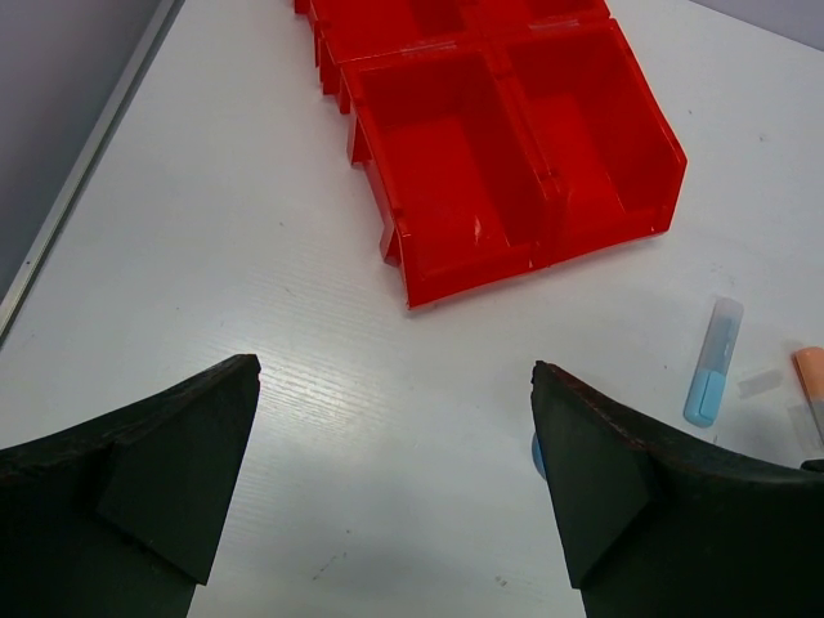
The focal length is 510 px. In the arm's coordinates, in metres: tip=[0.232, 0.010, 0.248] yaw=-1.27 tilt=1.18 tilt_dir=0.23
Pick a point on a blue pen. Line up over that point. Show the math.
Blue pen: at (704, 395)
Going straight down, the gripper lands at: (347, 426)
Offset right in the image ≈ 0.288 m
Offset up in the image ≈ 0.029 m
Image right, in the arm's axes = (cos(yaw), sin(yaw)) = (cos(-1.27), sin(-1.27)) = (0.296, -0.955)
Image up, in the arm's axes = (-sin(yaw), cos(yaw)) = (0.955, 0.296)
Move = offset right * image right + offset up * image up = 0.288 * (0.296, -0.955) + 0.029 * (0.955, 0.296) = (0.113, -0.266) m
Goal = tip + move = (0.232, 0.010) + (0.113, -0.266) = (0.345, -0.256) m
Distance to move = sqrt(0.113^2 + (-0.266)^2) = 0.289 m
Lined up to begin with (within 0.02 m)? 0.289 >= 0.02, so no
